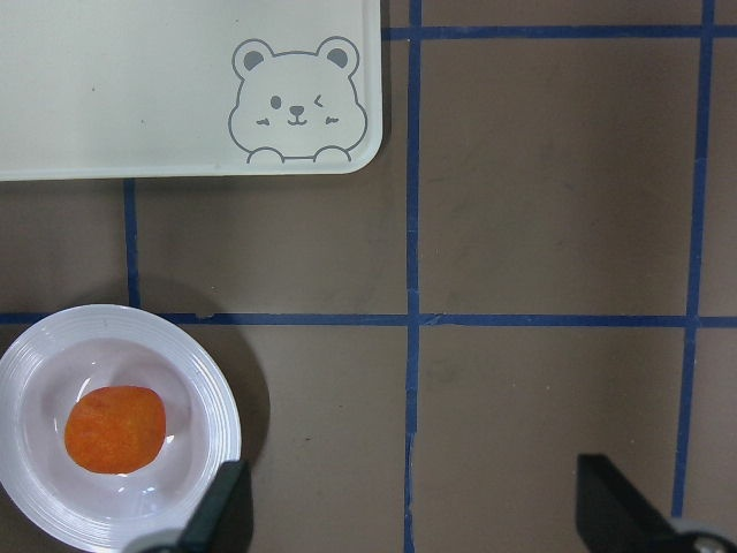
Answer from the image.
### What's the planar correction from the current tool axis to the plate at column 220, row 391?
The gripper should go 0.139 m left and 0.070 m down.

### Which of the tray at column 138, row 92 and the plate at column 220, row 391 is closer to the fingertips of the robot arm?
The plate, it's closer.

